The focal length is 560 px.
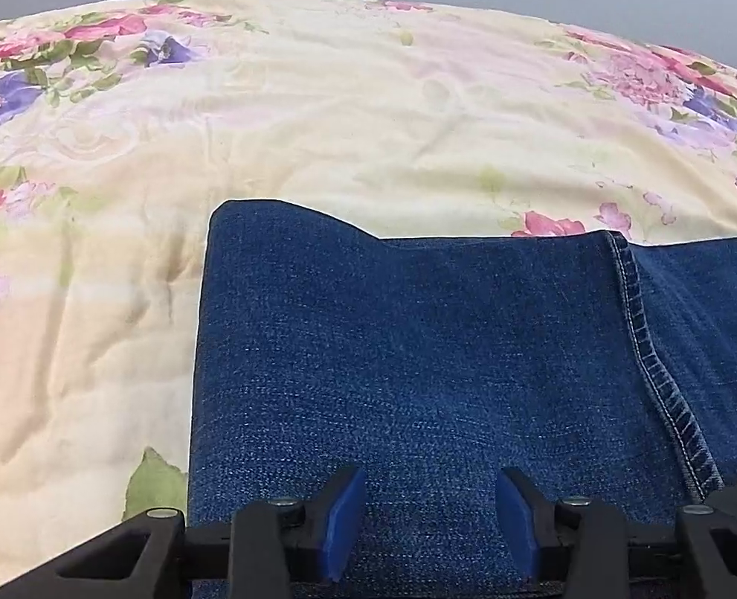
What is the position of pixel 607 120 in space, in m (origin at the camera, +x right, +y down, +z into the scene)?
(0.223, -0.175, 0.470)

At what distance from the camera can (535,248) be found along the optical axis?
267 millimetres

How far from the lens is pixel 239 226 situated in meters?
0.249

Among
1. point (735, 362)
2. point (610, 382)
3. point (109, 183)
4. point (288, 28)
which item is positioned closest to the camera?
point (610, 382)

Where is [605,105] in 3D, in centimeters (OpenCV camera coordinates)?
(24.0, -20.7, 50.7)

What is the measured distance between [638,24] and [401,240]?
1996 millimetres

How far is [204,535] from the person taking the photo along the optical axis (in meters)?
0.090

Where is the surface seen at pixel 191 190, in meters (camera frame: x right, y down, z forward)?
(-0.105, -0.065, 0.309)

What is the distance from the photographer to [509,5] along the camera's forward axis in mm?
1672

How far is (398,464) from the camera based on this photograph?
17.4cm

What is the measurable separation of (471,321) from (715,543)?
16.4 cm

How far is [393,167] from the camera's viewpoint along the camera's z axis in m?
0.352

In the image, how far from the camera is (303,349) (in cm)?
20.2

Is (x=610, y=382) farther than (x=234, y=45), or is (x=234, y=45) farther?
(x=234, y=45)

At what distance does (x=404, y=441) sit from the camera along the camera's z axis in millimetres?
182

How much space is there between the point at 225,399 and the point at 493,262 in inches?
5.64

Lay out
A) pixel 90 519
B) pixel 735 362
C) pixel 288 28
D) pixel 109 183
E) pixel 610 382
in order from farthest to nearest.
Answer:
pixel 288 28, pixel 109 183, pixel 735 362, pixel 610 382, pixel 90 519

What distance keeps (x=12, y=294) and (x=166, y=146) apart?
0.154m

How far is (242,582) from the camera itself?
0.234 ft

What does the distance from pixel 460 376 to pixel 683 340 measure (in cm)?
14.2

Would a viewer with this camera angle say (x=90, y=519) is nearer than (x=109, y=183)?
Yes

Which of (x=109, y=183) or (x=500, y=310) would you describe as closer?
(x=500, y=310)

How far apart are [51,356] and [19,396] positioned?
0.024 m
